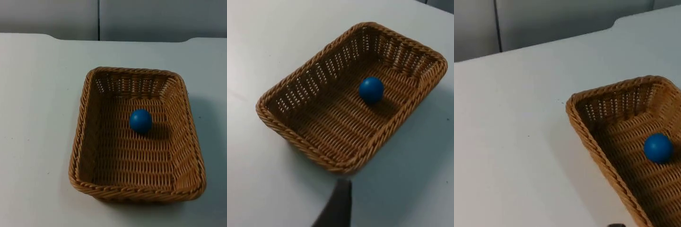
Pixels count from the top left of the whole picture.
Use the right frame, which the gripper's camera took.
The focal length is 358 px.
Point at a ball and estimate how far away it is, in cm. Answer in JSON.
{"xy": [657, 148], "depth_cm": 52.4}
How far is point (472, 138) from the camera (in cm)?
54.1
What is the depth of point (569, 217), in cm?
47.8
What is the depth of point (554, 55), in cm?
70.5
